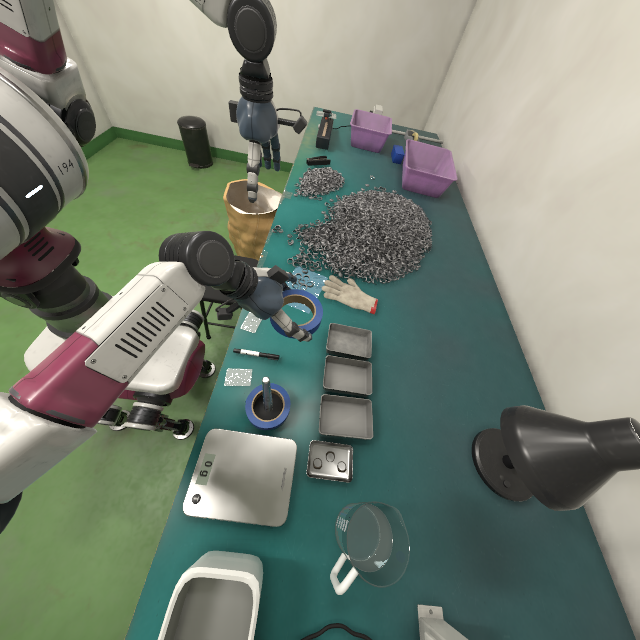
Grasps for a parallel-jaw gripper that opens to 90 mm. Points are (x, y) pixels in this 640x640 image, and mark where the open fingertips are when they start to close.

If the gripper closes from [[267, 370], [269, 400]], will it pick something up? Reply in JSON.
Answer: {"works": true}

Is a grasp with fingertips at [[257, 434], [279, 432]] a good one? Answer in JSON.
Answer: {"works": false, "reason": "slips"}

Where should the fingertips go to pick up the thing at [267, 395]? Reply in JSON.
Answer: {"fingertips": [[252, 383], [279, 382]]}

